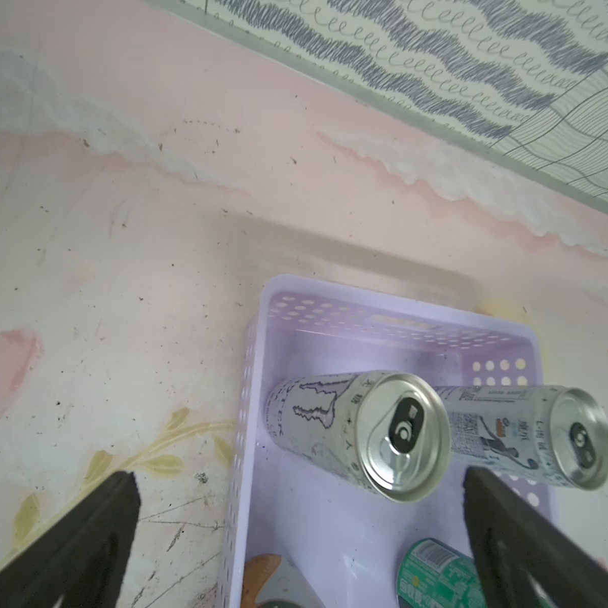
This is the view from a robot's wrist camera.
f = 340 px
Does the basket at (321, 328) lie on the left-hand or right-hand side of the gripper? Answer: right
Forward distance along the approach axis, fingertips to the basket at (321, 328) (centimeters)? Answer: 20.1
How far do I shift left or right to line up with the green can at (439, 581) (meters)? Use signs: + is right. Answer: 0.105
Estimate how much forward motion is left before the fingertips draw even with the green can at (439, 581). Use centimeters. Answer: 7.6
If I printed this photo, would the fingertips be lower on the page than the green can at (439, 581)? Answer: no
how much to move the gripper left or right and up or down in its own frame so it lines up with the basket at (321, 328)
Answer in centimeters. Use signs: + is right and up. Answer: 2.0, -7.5
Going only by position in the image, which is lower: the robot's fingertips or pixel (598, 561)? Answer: pixel (598, 561)
